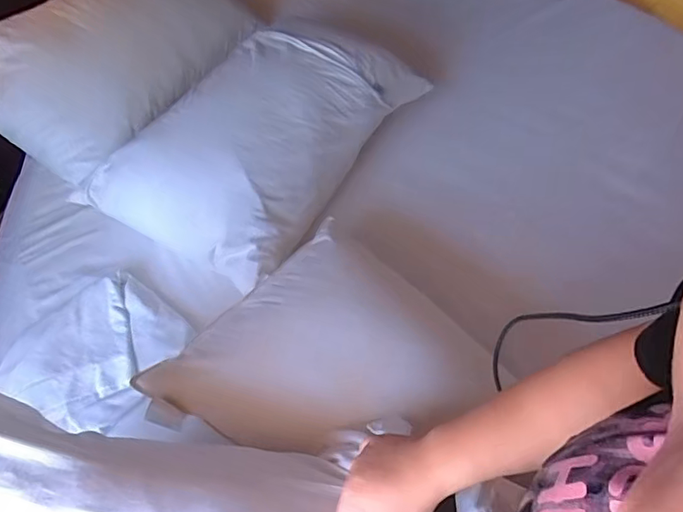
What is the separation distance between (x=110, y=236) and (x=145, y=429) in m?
0.387

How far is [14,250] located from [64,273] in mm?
145

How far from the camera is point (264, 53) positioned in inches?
40.25

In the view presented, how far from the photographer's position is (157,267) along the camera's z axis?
3.165ft

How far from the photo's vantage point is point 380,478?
1.446 ft

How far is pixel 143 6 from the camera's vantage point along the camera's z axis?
107.8 cm

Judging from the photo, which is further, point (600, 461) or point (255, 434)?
point (255, 434)

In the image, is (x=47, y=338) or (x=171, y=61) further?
(x=171, y=61)

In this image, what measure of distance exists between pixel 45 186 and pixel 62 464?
0.697 m

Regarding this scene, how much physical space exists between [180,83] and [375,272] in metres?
0.683

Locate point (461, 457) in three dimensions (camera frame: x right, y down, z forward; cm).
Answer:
(10.3, 17.3, 41.6)

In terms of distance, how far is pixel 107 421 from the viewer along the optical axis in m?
0.791

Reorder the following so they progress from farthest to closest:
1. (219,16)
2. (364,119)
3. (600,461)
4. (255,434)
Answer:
(219,16) → (364,119) → (255,434) → (600,461)

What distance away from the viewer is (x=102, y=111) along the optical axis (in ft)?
3.376

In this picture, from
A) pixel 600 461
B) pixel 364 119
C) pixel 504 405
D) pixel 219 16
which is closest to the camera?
pixel 600 461

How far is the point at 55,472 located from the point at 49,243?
1.921ft

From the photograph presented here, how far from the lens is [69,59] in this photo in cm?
100.2

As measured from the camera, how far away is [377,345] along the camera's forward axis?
0.716 meters

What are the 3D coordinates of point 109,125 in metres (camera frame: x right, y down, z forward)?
(-0.491, -0.276, 1.028)

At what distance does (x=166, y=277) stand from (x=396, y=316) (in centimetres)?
48.1

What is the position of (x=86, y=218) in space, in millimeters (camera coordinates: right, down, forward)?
(-493, -72, 940)

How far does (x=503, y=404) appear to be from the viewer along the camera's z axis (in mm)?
418

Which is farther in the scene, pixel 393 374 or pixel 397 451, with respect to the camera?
pixel 393 374
